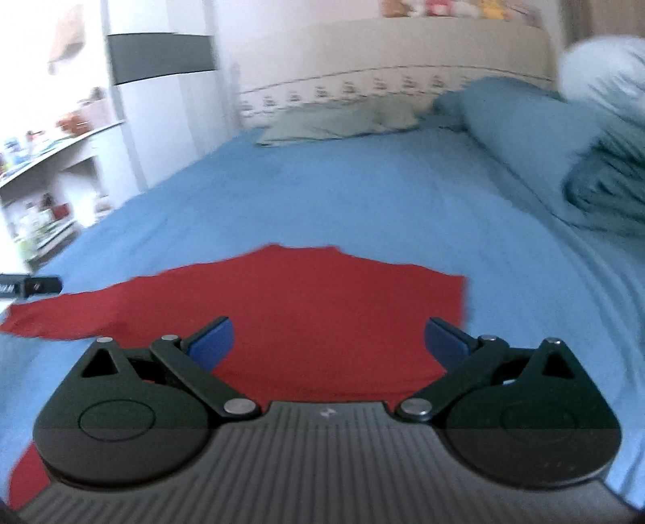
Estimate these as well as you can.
Figure out whether the spot at pixel (196, 127) or the spot at pixel (361, 349) is nearer the camera. the spot at pixel (361, 349)
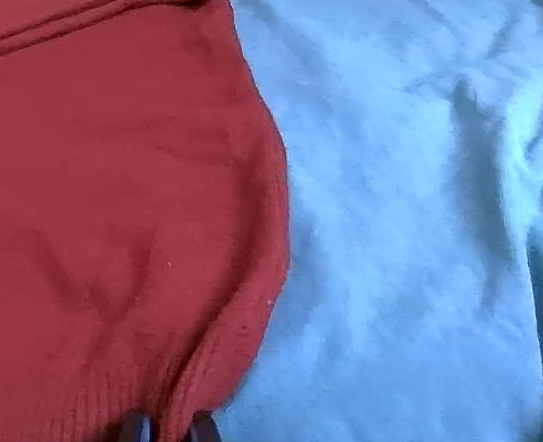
Figure out whether the spot at pixel (115, 207) or the spot at pixel (504, 261) is nearer the camera. the spot at pixel (504, 261)
